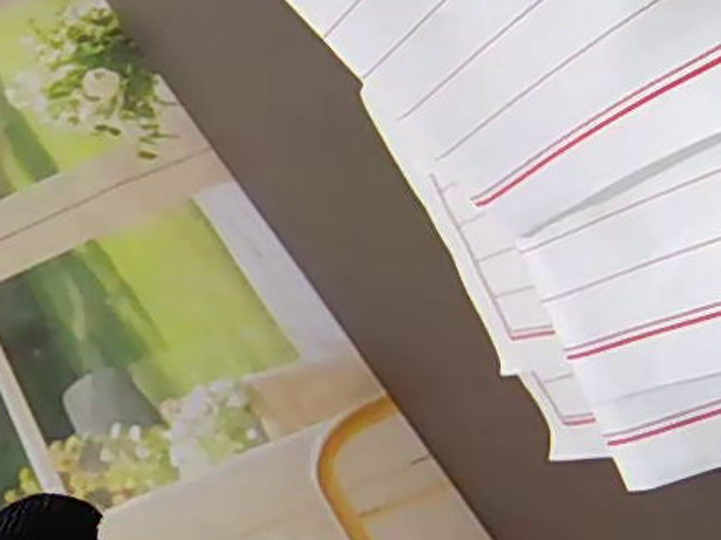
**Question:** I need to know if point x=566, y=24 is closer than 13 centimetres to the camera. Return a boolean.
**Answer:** False

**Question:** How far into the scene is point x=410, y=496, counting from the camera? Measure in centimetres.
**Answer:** 55.2 centimetres.

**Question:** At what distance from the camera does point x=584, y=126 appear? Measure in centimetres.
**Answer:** 27.3 centimetres.

